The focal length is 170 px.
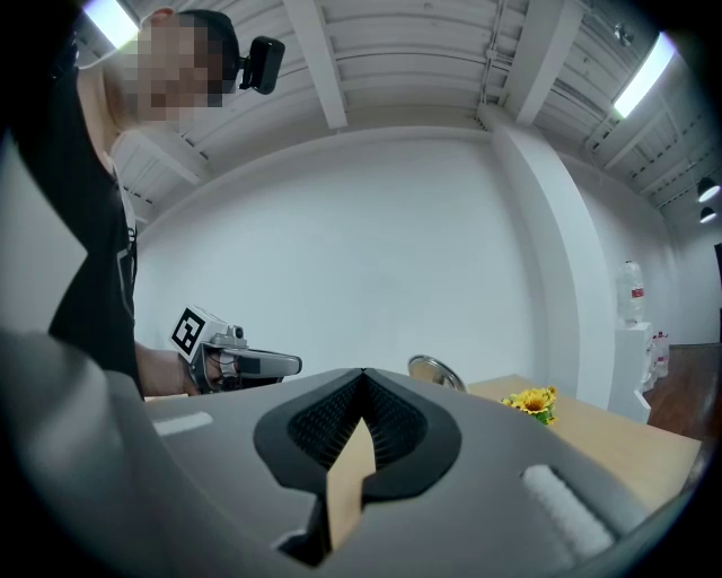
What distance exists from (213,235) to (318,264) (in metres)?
1.298

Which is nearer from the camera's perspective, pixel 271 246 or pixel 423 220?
pixel 423 220

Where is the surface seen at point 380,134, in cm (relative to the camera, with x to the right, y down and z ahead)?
(15.7, -124.4, 113.0)

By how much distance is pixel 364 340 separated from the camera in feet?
3.280

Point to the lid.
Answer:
(434,369)

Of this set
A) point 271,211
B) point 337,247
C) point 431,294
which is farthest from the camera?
point 271,211

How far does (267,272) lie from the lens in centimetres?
118.1

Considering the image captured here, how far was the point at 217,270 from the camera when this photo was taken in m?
1.295

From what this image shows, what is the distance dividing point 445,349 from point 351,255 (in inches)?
32.00

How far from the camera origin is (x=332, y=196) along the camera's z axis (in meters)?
1.173

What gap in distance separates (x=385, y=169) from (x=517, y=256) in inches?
43.85

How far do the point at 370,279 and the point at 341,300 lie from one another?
22.7 centimetres

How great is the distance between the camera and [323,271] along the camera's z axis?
1104 millimetres

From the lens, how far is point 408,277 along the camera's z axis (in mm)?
1003

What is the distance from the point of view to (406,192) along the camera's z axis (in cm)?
108.1

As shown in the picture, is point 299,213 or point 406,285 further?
point 299,213

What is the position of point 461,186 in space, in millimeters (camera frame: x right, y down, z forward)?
(720, -710, 1020)

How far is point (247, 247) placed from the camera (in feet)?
4.115
